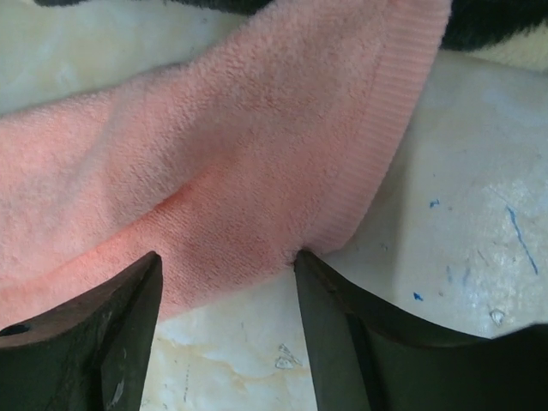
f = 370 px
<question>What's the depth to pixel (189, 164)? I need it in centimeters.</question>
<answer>15.1 cm</answer>
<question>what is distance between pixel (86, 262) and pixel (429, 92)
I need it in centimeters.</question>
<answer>16.9 cm</answer>
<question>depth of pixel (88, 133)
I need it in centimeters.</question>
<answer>16.9 cm</answer>
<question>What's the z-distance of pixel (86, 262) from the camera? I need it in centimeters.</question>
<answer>17.8 cm</answer>
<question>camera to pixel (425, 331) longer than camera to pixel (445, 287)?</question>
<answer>nope</answer>
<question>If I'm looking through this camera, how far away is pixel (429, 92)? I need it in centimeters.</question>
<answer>13.3 cm</answer>
